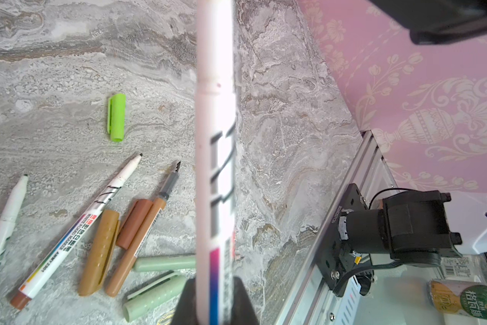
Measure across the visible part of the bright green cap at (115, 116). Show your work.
Physical span ≈ 4.2 cm
Opposite edges: (114, 141), (117, 93)
Span in pixels = sqrt((117 - 114)^2 + (141 - 93)^2) = 48 px
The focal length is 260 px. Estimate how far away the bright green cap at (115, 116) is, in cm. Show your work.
Distance from the camera = focal length * physical span / span in pixels = 260 * 4.2 / 48 = 22.8 cm
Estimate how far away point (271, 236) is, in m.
0.33
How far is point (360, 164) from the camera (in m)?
0.56
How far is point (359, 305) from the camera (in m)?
0.42
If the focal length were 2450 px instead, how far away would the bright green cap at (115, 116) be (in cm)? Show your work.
Distance from the camera = focal length * physical span / span in pixels = 2450 * 4.2 / 48 = 214.4 cm
